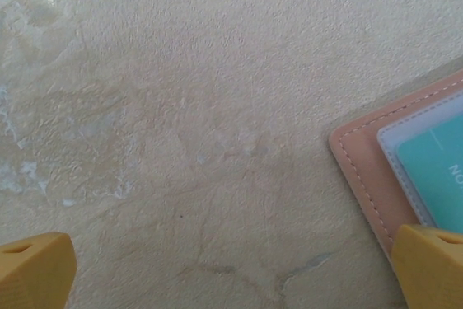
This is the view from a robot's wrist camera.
The forward distance from the fingertips along the gripper's axis to the teal credit card at (453, 177) is 1.0 cm.
I need to move sideways to line up with the teal credit card at (453, 177), and the move is 6.6 cm to the right.
To line the gripper up with the teal credit card at (453, 177) in its own frame, it must move 1.6 cm up.
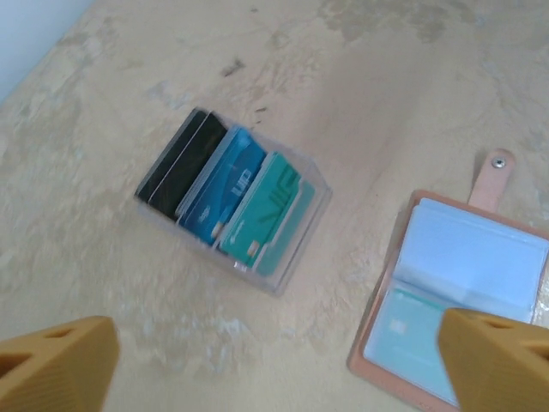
The forward distance from the fingertips along the gripper's axis to the teal card at (412, 340) is 10.2 cm.
I need to move sideways to line up with the teal card at (412, 340), and the move is 9.9 cm to the right.
To line the gripper up with the teal card at (412, 340) in its own frame, it must move 12.0 cm down.
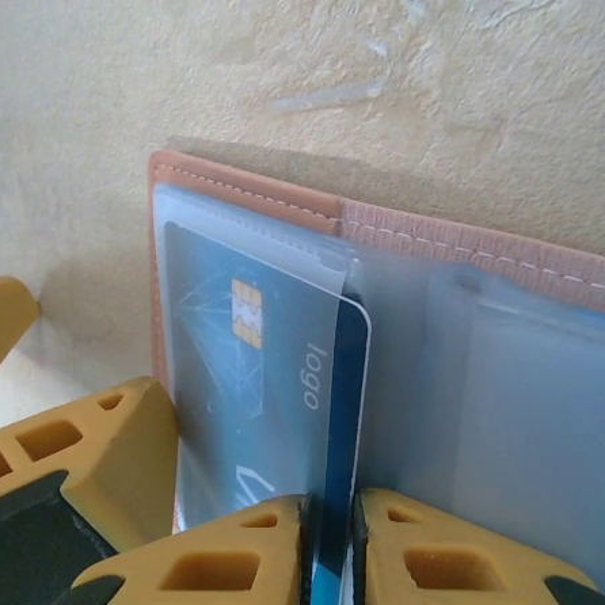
The forward distance from the fingertips along the gripper's axis to the blue credit card at (258, 366) is 2.2 cm.
I need to move sideways to line up with the card holder at (510, 259), and the move is 2.4 cm to the right.
To line the gripper up with the card holder at (510, 259) in its own frame, it must move 4.7 cm up.
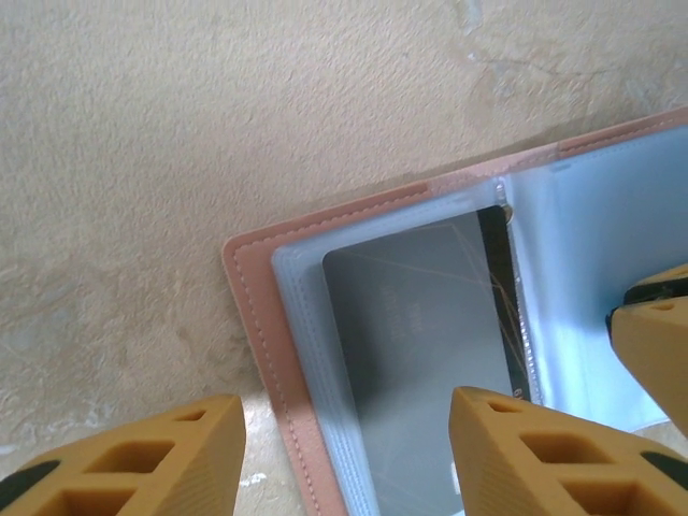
The forward distance from the fingertips along the gripper's axis to the grey credit card at (419, 355) is 2.8 cm.
I need to move sideways to line up with the grey credit card at (419, 355), and the move is 2.2 cm to the right.
